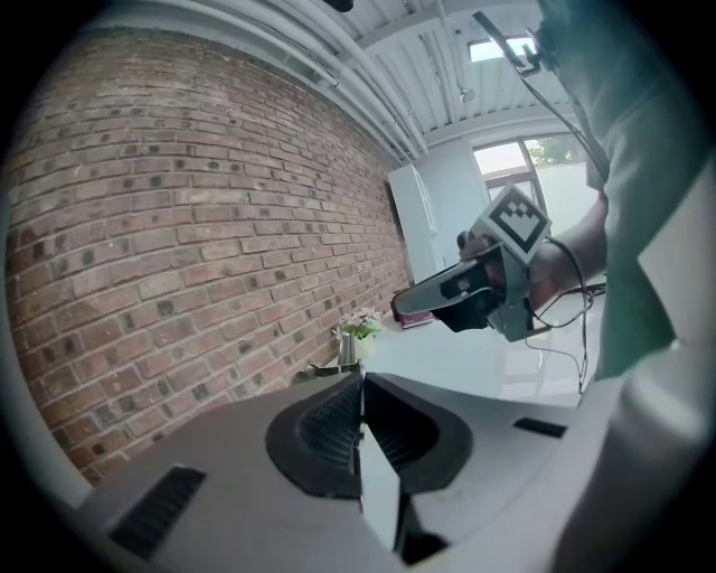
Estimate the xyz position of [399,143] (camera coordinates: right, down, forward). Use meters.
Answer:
(0.529, -1.891, 1.814)

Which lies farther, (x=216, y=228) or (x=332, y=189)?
(x=332, y=189)

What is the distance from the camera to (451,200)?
2162 mm

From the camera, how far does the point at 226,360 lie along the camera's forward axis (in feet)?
1.236

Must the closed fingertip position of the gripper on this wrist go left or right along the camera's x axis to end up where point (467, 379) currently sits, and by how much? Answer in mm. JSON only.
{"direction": "right", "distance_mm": 291}

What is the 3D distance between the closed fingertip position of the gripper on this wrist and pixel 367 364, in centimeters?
55.1

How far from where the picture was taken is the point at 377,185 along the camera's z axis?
138.1 cm

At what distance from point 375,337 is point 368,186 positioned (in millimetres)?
1134

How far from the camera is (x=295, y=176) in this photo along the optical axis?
25.89 inches

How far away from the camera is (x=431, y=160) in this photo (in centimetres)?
213.6

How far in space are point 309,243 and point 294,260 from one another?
114 millimetres

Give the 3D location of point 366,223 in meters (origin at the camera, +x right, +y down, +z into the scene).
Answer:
(0.043, -0.433, 1.121)

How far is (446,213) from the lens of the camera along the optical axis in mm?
2230

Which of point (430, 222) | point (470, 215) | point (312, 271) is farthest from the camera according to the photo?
point (470, 215)

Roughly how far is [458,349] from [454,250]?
2.206 metres

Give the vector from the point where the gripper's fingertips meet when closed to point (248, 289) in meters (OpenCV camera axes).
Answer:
(-0.354, -0.042, 0.359)

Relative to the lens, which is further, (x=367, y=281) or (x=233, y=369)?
(x=367, y=281)

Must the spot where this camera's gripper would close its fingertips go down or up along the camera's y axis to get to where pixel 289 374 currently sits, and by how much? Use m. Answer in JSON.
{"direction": "down", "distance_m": 0.261}

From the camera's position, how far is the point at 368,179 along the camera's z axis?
1257mm

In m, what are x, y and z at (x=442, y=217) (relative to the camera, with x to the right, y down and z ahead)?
(1.234, -1.023, 2.277)

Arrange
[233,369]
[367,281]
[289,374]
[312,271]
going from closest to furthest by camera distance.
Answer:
[233,369], [289,374], [312,271], [367,281]

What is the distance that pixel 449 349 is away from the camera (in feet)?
1.802

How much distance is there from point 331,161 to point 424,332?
108.9cm

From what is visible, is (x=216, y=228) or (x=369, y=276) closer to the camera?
(x=216, y=228)

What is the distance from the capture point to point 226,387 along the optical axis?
1.169 ft

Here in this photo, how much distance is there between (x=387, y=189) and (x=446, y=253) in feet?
4.580

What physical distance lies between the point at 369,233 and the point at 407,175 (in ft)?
2.651
